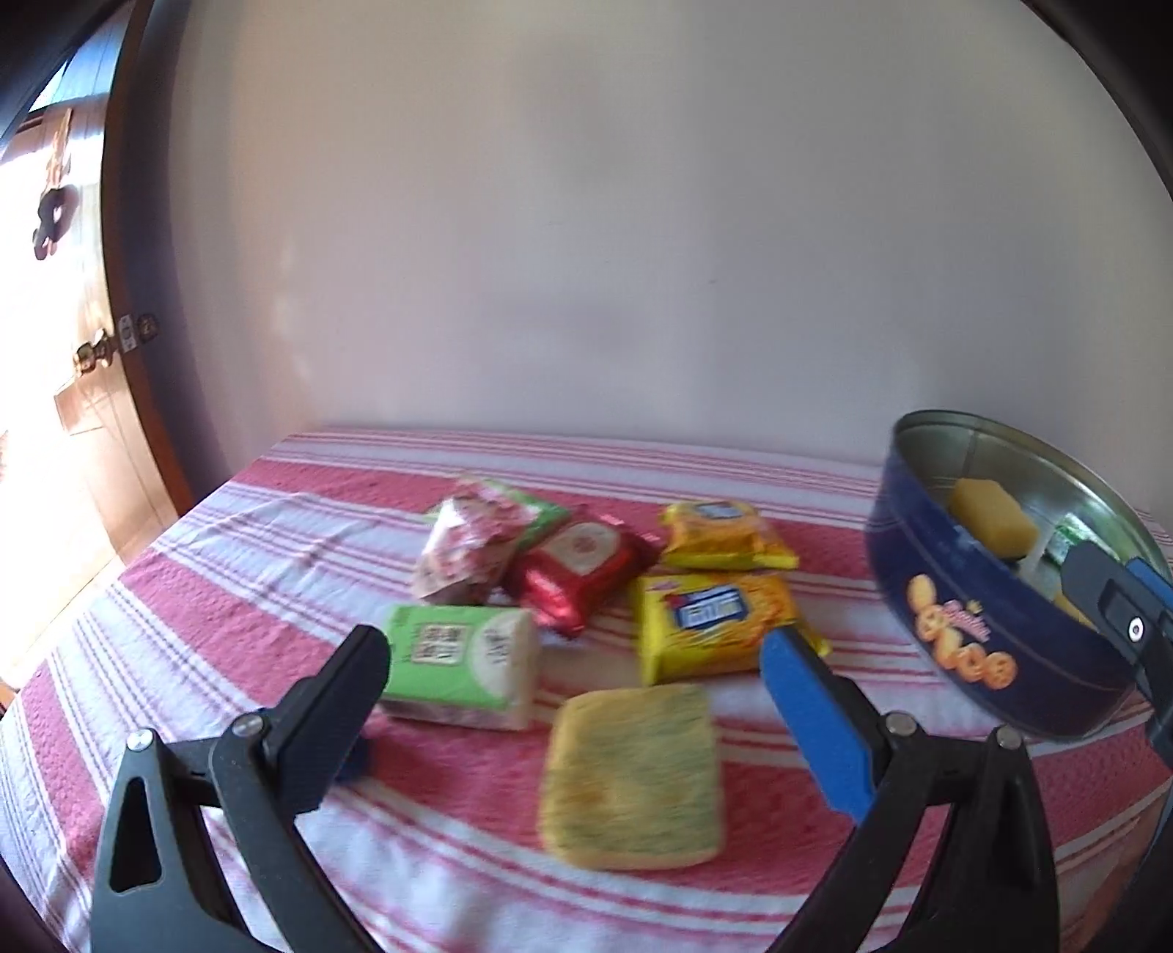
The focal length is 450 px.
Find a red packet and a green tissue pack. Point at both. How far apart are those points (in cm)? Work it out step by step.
Red packet: pixel (581, 572), depth: about 20.4 cm
Green tissue pack: pixel (458, 663), depth: about 15.9 cm
Gap across the image: about 5.5 cm
Depth gap = 20.4 - 15.9 = 4.5 cm
Straight-line distance = sqrt(gap across the image^2 + depth gap^2) = sqrt(5.5^2 + 4.5^2) = 7.1 cm
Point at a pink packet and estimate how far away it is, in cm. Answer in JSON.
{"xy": [470, 543], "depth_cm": 20.4}
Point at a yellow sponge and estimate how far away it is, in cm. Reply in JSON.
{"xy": [633, 776], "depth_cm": 12.2}
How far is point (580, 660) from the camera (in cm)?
19.1
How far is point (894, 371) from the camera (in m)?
0.29
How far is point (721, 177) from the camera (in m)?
0.25
